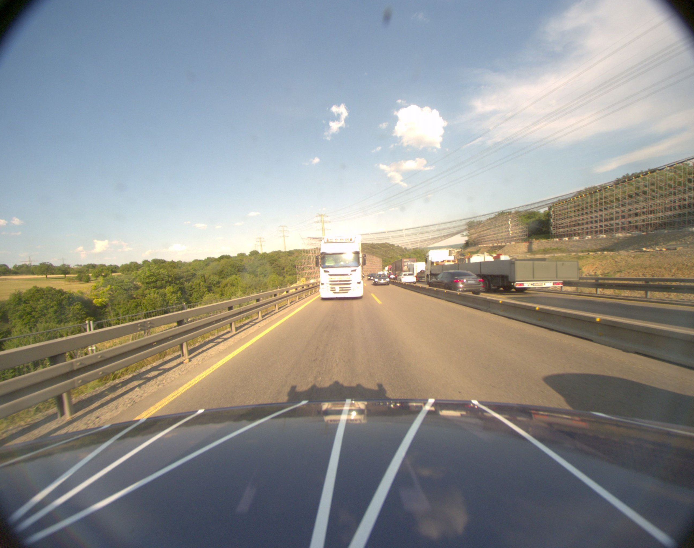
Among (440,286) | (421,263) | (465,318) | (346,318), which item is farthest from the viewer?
(421,263)

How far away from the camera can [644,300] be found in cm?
977

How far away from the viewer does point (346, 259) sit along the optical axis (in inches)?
617

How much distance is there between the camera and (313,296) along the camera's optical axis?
17.9 m

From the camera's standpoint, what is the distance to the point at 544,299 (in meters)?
11.9

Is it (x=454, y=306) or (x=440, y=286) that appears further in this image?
(x=440, y=286)

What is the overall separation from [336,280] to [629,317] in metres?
11.1

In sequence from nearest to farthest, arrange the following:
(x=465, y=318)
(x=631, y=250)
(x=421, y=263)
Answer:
(x=465, y=318) → (x=421, y=263) → (x=631, y=250)

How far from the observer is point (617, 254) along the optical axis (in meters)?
66.1

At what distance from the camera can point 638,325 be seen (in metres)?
6.37

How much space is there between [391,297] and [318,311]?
19.0 feet

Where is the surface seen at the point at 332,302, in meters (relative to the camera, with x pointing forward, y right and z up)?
(14.30, -0.88, -1.63)

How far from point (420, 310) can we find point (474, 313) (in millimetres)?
1944

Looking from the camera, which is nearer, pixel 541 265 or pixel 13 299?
pixel 541 265

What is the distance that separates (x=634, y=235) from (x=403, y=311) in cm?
10607

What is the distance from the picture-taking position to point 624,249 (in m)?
71.5

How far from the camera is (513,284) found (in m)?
15.3

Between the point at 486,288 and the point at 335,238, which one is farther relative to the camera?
the point at 335,238

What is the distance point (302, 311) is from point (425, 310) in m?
5.31

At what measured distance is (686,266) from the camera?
48.3 metres

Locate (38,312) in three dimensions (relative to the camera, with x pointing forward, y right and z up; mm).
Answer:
(67082, -83727, -10392)

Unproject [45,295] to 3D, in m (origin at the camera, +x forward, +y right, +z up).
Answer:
(70.52, -85.97, -5.97)

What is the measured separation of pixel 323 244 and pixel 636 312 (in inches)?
499
